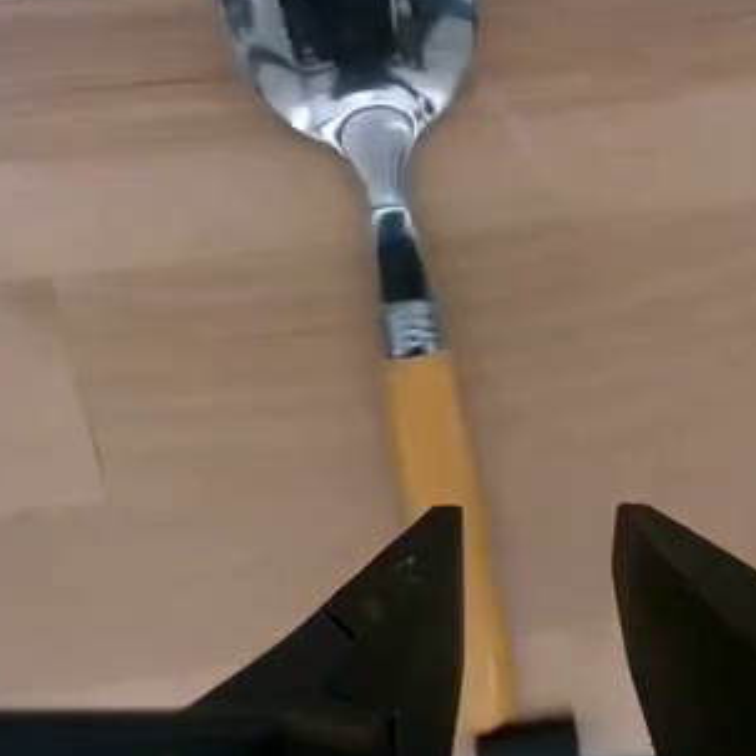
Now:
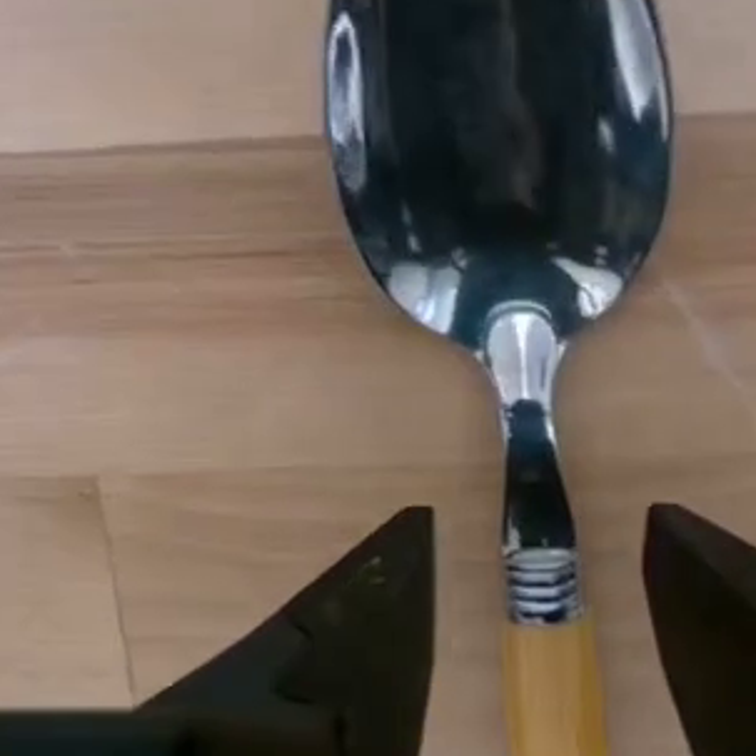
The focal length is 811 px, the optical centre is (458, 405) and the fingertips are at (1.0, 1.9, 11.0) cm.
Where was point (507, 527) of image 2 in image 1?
[377, 283]
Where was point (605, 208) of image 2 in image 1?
[430, 25]
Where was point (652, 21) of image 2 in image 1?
out of view
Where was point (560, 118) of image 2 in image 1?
out of view
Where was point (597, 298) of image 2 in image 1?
[433, 101]
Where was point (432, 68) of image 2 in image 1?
out of view
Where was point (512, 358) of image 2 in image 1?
[372, 155]
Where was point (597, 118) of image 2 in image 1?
out of view
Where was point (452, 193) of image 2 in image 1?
[314, 15]
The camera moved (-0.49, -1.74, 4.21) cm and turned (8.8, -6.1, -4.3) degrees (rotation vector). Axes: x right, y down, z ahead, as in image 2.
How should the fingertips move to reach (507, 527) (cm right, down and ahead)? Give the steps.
In image 1: (377, 283)
Lens distortion: small
Corrected for the turn = (377, 283) rotated by (-8.8, 6.1, 4.3) degrees = (469, 406)
Disparity in y = 406 - 527 = -121 px
Pixels from centre = 406 - 405 = 1 px
Depth = (focal length · move down - pixels from centre · move ahead) / disparity = (811 · (-1.74) - 1 · 4.21) / (-121) = (-1411.14 - 4.21) / (-121) = -1415.35 / (-121) = 11.7 cm
Right of the camera = (x - centre x) · depth / focal length = (507 - 458) · 11.7 / 811 = 0.7 cm
Down from the camera = (y - centre y) · depth / focal length = (527 - 405) · 11.7 / 811 = 1.8 cm
From the fingertips = (right, down, depth) - fingertips = (0.7, 1.8, 11.7) - (1.0, 1.9, 11.0) = (-0.3, -0.1, 0.7) cm
Between the fingers? maybe
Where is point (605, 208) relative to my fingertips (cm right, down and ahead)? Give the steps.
In image 1: (430, 25)
Lens distortion: small
Corrected for the turn = (430, 25) rotated by (-8.8, 6.1, 4.3) degrees = (538, 169)
Disparity in x = 538 - 605 = -67 px
Pixels from centre = 538 - 458 = 80 px
Depth = (focal length · move right - pixels from centre · move ahead) / disparity = (811 · (-0.49) - 80 · 4.21) / (-67) = (-397.39 - 336.8) / (-67) = -734.19 / (-67) = 11.0 cm
Right of the camera = (x - centre x) · depth / focal length = (605 - 458) · 11.0 / 811 = 2.0 cm
Down from the camera = (y - centre y) · depth / focal length = (208 - 405) · 11.0 / 811 = -2.7 cm
From the fingertips = (right, down, depth) - fingertips = (2.0, -2.7, 11.0) - (1.0, 1.9, 11.0) = (1.0, -4.6, 0.0) cm
Between the fingers? no
